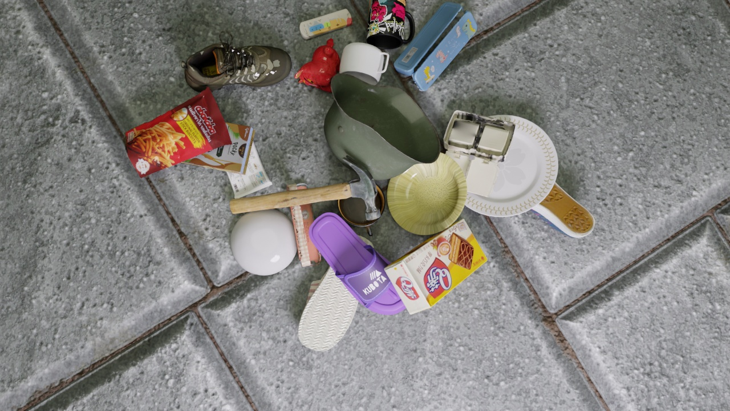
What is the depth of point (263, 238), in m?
1.121
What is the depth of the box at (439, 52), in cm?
121.5
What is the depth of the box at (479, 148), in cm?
116.2
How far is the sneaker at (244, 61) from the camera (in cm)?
112.1
